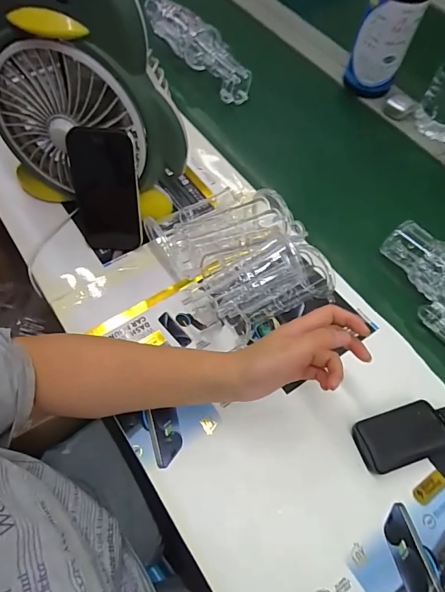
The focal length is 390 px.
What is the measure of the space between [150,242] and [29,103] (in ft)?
0.685

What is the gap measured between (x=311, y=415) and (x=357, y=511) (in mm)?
104

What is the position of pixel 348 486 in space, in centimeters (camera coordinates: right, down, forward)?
(13.2, 20.1, 40.5)

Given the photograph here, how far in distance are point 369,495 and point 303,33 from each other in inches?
35.49

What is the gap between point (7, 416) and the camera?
357 mm

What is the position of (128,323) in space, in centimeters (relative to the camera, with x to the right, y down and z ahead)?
(-11.6, 3.6, 47.5)

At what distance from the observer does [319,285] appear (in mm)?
485

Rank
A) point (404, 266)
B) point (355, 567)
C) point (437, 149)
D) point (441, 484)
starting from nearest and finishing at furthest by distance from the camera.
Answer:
point (355, 567)
point (441, 484)
point (404, 266)
point (437, 149)

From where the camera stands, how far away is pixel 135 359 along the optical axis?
392 millimetres

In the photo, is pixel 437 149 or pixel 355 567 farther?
pixel 437 149

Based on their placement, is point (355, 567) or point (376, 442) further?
point (376, 442)

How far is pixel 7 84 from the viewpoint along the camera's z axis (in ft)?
1.442

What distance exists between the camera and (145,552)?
0.480 m

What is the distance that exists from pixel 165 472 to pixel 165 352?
127 millimetres

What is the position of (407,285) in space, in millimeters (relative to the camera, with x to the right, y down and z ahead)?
(247, -12, 539)

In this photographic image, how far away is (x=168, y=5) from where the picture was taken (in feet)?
2.498

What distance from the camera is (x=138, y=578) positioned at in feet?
1.380

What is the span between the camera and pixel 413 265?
0.524 meters

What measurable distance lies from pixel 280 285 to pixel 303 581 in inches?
11.77

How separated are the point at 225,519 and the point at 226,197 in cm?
39.1

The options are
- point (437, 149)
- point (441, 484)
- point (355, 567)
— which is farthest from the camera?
point (437, 149)

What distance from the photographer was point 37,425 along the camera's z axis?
53.8cm
